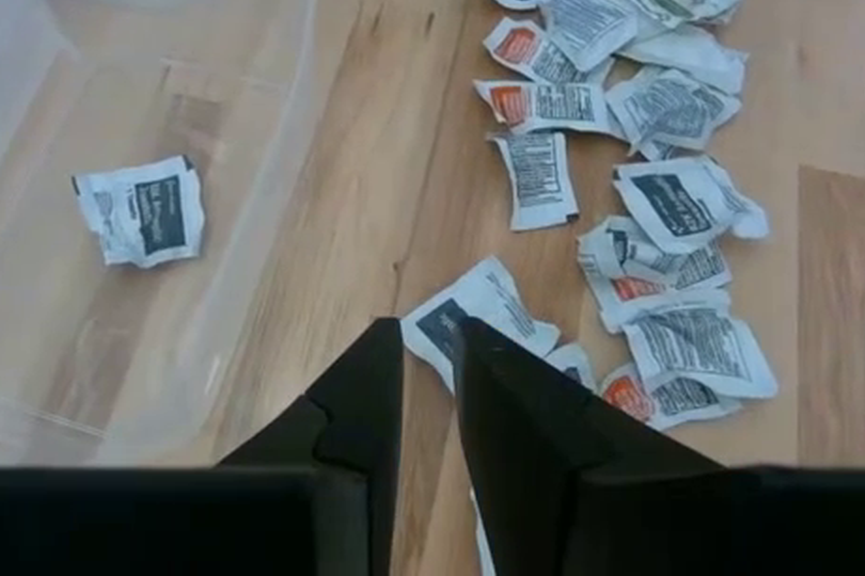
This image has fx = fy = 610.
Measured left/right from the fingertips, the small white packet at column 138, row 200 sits 4.5 inches left.
